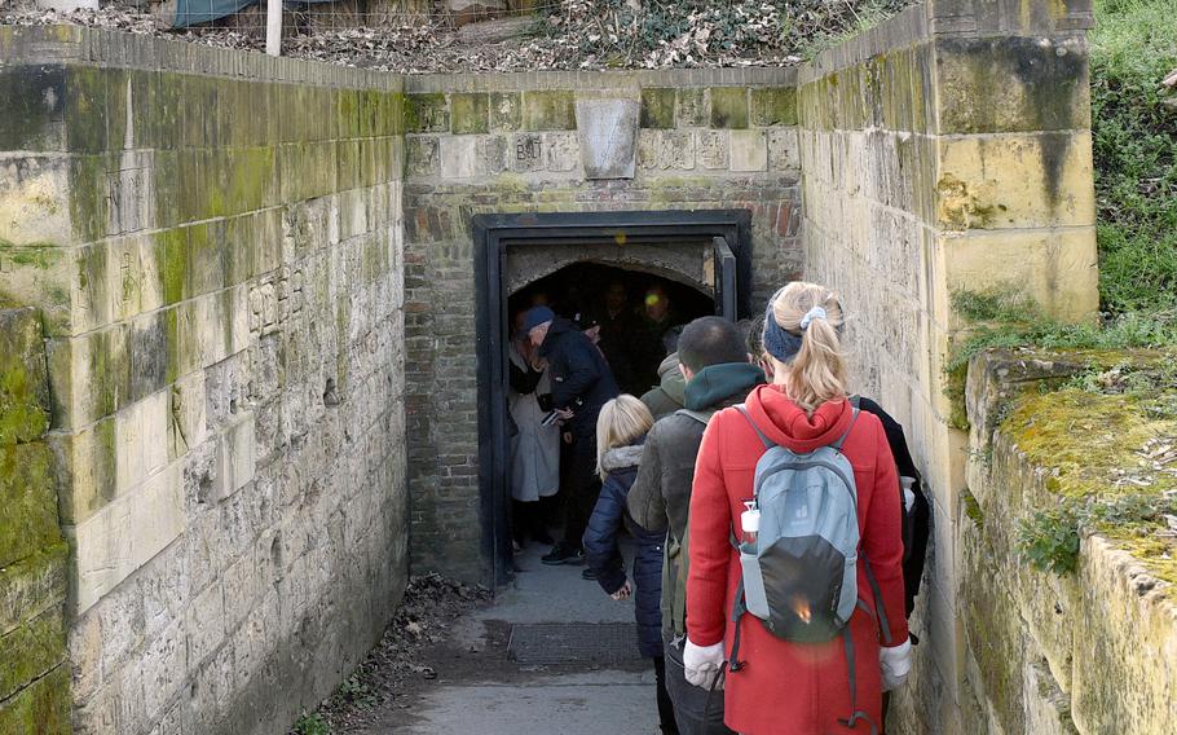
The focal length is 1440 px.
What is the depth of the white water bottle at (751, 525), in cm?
360.5
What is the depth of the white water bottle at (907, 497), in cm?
426.2
